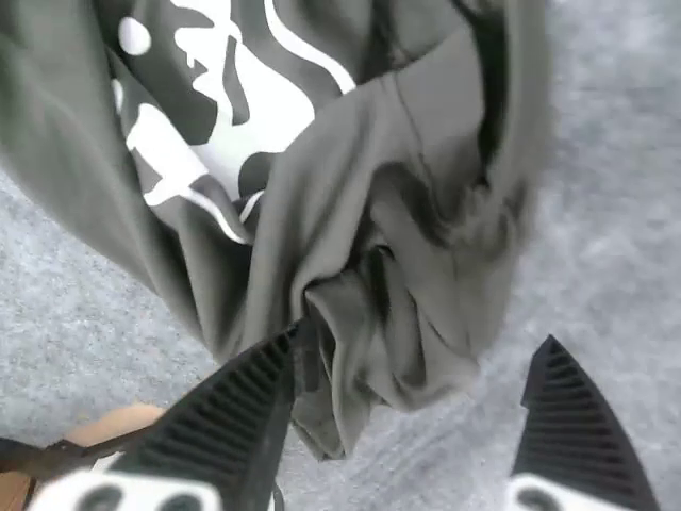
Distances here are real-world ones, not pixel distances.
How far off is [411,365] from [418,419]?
2.20 inches

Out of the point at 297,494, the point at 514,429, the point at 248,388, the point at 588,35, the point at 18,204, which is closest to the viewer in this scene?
the point at 248,388

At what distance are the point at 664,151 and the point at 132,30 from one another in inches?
6.79

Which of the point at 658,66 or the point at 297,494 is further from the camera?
the point at 297,494

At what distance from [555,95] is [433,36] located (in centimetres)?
4.3

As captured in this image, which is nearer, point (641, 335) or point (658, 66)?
point (658, 66)

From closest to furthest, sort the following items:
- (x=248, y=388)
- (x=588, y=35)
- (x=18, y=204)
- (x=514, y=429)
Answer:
(x=248, y=388), (x=588, y=35), (x=18, y=204), (x=514, y=429)

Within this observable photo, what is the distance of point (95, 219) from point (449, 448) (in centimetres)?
18.4

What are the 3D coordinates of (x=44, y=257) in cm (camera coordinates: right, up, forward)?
(-12.4, 0.0, 19.4)

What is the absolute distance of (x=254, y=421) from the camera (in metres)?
0.095

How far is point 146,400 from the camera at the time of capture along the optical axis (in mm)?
234

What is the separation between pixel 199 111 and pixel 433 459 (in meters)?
0.189

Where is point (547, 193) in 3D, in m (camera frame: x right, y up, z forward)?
(0.068, 0.022, 0.166)

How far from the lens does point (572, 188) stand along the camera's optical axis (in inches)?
6.48

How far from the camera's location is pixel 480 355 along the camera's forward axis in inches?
7.85

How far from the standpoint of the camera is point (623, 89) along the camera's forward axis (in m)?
0.148

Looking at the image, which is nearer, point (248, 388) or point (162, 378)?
point (248, 388)

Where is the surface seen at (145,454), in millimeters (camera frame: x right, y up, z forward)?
(-34, -33, 81)

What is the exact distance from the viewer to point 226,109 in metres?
0.158

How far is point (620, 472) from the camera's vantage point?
78 millimetres

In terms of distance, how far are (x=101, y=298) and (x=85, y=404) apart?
2.67 inches

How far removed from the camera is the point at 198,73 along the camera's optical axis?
15.3 centimetres

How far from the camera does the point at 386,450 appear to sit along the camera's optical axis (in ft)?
0.777
